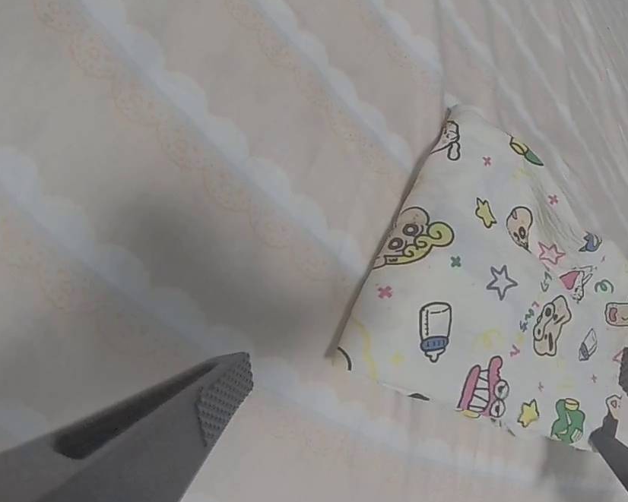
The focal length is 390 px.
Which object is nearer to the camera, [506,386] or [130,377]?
[130,377]

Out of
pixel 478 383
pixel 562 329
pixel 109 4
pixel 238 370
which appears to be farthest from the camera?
pixel 562 329

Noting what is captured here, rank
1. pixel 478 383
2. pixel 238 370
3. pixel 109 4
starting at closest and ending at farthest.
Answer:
pixel 238 370
pixel 109 4
pixel 478 383

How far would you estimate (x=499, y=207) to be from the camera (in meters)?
0.253

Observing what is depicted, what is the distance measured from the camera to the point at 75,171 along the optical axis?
15.9 cm

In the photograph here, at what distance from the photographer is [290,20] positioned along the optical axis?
0.678 feet

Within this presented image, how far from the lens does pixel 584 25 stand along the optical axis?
44.0 cm

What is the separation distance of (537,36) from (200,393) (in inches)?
18.52

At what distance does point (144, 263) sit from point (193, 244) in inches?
0.91

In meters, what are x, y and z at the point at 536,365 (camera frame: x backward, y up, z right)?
(-0.267, -0.094, 0.161)

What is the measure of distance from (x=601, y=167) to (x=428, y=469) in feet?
1.442

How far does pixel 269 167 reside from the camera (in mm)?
203

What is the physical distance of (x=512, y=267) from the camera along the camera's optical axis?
0.794 feet

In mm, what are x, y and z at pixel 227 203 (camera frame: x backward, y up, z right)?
(-193, 22, -42)

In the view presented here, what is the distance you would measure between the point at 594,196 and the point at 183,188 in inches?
18.57

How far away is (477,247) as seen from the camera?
0.745 ft

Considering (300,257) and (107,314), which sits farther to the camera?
(300,257)

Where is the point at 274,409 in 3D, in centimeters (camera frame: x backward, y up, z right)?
(-20.2, -8.0, -2.2)

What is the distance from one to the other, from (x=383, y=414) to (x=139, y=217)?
0.172m

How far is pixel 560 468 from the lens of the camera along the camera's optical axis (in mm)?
349

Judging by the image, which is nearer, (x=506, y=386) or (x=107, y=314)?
(x=107, y=314)

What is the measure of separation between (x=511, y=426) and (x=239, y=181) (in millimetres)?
250

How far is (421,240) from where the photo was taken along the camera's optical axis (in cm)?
22.0
